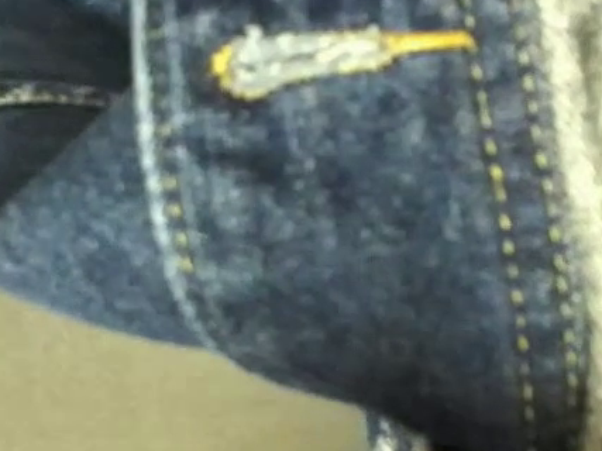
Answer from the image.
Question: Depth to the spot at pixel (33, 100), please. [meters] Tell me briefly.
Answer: The z-distance from the camera to the spot at pixel (33, 100) is 0.160 m.

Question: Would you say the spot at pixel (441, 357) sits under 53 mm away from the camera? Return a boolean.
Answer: False

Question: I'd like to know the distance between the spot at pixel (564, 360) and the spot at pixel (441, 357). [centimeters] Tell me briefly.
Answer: Between the spot at pixel (564, 360) and the spot at pixel (441, 357), the distance is 1.5 cm.

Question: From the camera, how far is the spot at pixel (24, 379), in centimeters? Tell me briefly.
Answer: The spot at pixel (24, 379) has a depth from the camera of 204.3 cm.

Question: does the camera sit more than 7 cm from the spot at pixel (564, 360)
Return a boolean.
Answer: True

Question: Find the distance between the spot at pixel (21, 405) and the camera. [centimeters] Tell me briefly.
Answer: The estimated depth of the spot at pixel (21, 405) from the camera is 208.7 cm.

